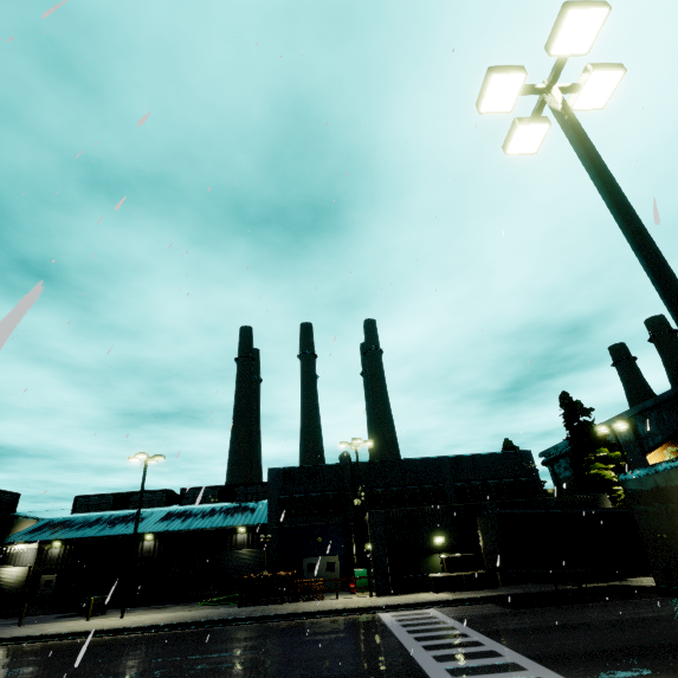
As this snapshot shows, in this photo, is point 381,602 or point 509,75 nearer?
point 509,75

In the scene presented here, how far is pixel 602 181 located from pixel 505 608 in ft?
63.7

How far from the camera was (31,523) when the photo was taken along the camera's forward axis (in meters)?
36.5

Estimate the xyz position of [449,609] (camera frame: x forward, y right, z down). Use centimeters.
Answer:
(1828, 541, 1346)

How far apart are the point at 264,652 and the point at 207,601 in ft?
64.9

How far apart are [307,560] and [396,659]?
75.4ft

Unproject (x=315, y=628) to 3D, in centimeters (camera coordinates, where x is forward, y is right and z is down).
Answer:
(1607, -106, 1277)

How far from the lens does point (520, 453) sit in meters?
36.1

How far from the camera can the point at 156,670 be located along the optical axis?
11402 millimetres

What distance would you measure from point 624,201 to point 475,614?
18.2m

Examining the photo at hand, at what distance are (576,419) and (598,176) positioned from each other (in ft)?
109

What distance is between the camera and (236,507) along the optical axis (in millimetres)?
38866

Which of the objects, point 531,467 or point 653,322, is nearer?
point 531,467

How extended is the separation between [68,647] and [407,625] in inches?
590

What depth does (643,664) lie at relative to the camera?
29.0 ft

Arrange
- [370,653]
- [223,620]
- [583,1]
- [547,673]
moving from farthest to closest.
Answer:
[223,620]
[370,653]
[547,673]
[583,1]

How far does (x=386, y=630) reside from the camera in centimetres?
1476

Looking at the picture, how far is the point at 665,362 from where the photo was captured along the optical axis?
164 feet

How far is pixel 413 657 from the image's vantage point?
1078 centimetres

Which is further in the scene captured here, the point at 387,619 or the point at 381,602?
the point at 381,602

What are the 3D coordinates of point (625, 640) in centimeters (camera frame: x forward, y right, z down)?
(1088, 835, 887)

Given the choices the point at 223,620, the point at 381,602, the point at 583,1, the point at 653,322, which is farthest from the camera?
the point at 653,322

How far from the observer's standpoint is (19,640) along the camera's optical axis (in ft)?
59.6
